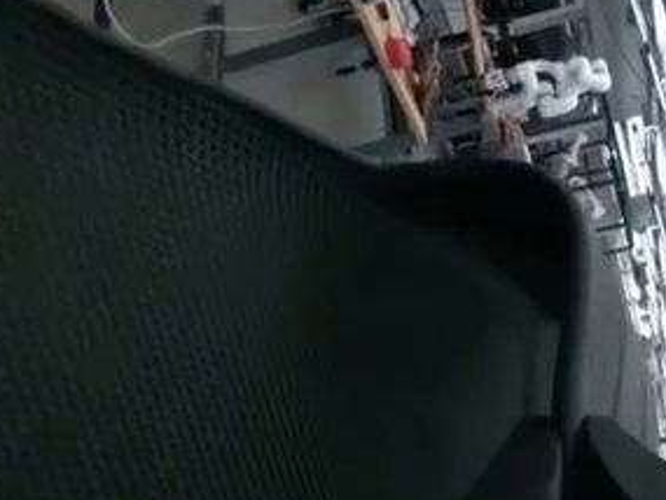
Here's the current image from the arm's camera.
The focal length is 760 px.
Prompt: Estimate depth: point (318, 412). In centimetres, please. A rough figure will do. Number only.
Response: 15

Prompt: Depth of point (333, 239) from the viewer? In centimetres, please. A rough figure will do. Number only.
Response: 15

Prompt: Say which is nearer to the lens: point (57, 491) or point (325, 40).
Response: point (57, 491)

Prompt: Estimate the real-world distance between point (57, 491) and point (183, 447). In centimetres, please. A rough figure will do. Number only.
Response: 2

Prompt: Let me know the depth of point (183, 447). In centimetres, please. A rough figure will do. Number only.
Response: 14

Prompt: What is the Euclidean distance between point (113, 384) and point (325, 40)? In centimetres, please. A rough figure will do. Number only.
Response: 298

